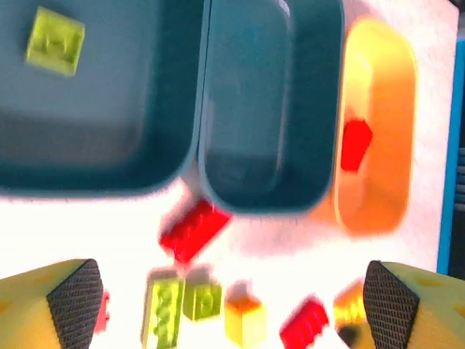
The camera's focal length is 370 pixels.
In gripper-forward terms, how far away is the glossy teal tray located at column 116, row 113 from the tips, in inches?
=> 8.2
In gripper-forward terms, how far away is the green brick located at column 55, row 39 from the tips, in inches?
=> 7.4
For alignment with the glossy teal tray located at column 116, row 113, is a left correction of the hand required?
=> Yes
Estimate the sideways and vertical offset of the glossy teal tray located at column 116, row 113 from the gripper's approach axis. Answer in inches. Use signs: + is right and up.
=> (-3.8, -1.6)
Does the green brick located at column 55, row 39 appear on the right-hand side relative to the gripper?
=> No
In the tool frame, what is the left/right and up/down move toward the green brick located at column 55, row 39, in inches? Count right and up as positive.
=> (-4.9, 0.9)
